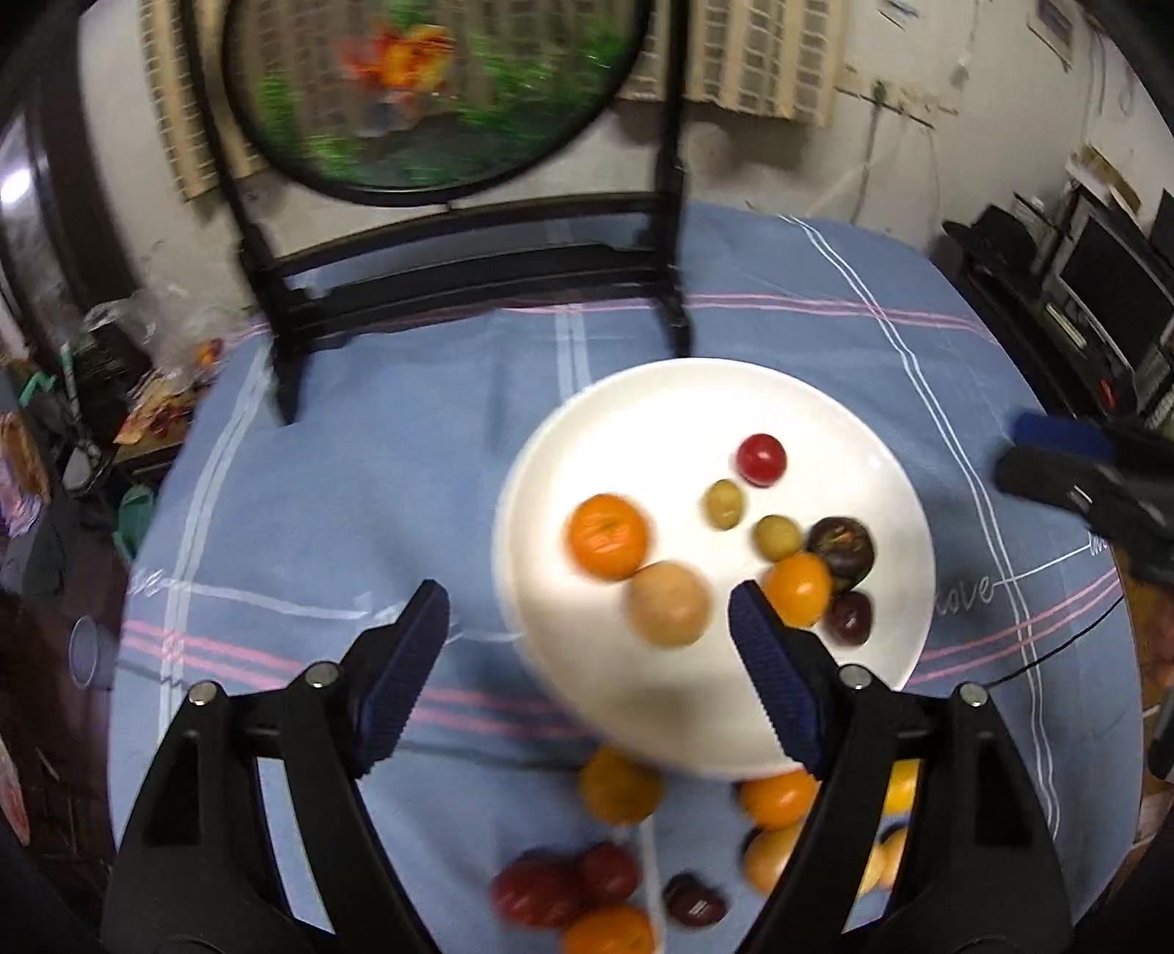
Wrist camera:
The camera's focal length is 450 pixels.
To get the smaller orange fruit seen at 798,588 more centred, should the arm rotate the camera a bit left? no
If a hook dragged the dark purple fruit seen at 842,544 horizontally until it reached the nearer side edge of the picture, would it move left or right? right
